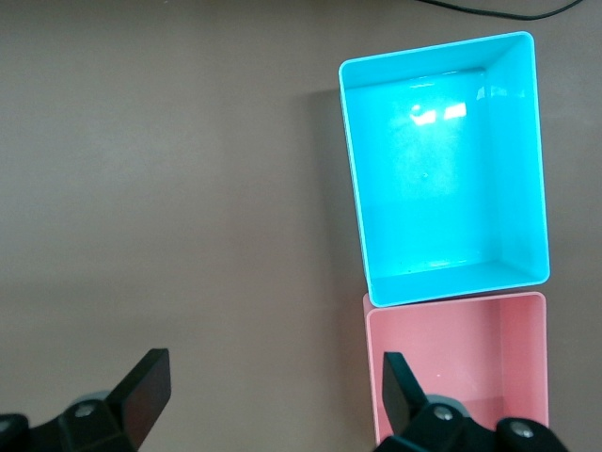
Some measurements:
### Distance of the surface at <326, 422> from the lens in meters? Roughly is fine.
0.61

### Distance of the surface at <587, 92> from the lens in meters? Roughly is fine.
0.54

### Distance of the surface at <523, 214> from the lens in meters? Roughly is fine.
0.51

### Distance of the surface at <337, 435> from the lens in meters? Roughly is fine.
0.62

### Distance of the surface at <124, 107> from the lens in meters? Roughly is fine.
0.56

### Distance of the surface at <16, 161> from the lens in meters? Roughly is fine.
0.57

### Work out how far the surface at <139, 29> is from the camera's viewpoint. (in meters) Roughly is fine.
0.55

